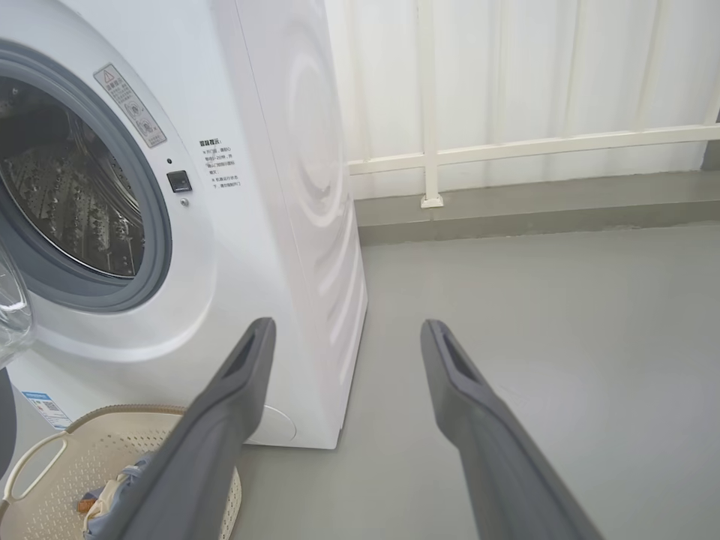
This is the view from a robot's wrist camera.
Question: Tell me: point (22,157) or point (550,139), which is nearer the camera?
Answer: point (22,157)

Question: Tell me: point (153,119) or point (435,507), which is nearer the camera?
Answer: point (153,119)

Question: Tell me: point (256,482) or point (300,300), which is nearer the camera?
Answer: point (300,300)

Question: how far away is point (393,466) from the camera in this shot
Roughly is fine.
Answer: approx. 563 millimetres

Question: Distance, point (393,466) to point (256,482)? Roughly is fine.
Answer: approx. 224 millimetres

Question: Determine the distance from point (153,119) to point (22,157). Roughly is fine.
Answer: approx. 369 millimetres

